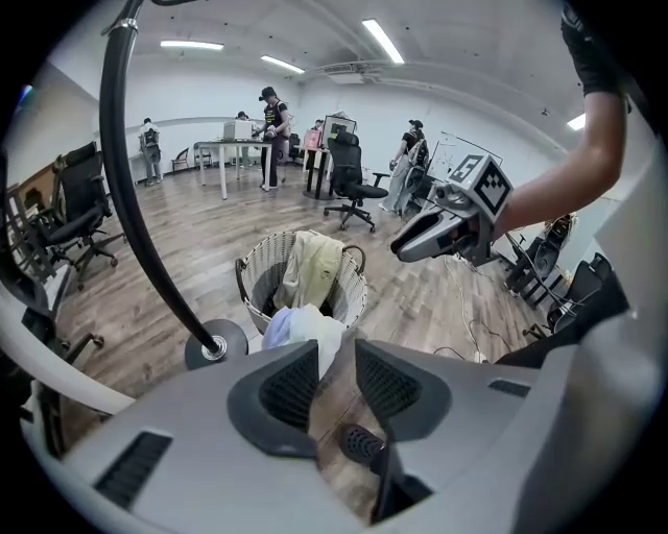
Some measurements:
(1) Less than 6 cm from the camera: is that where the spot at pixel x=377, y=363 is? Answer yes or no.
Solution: no
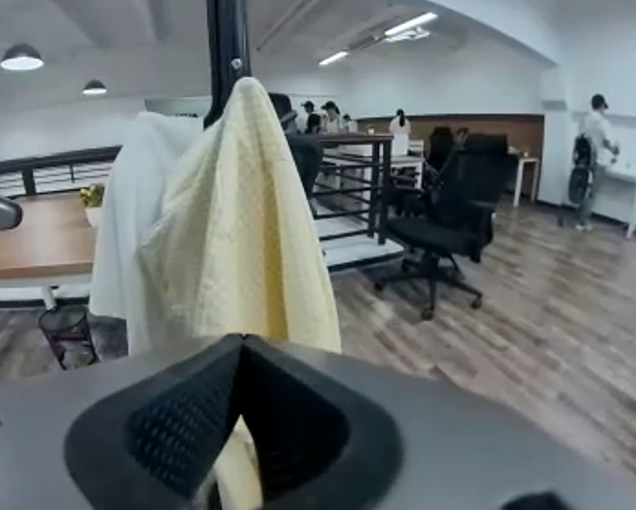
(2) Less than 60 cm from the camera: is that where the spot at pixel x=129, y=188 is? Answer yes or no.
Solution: yes
